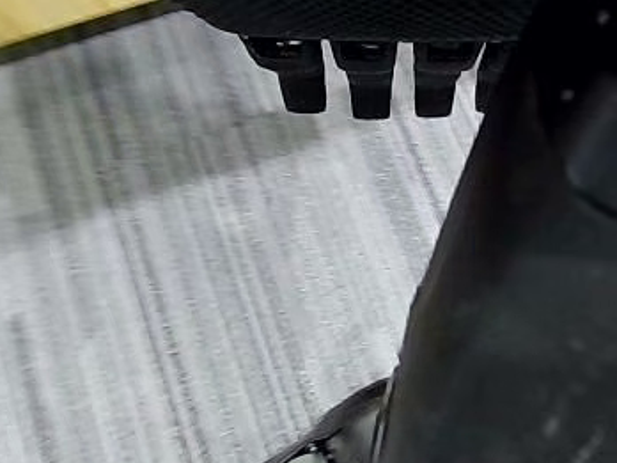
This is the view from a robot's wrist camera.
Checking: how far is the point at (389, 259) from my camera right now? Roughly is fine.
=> about 24 in
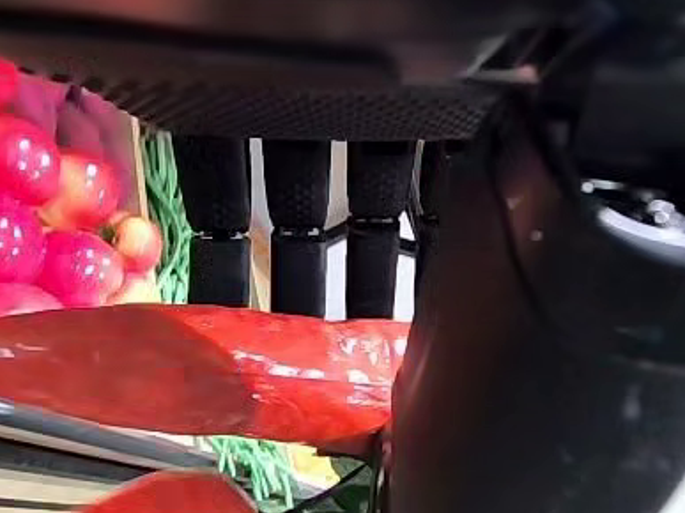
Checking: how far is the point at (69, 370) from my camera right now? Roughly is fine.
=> about 4 in
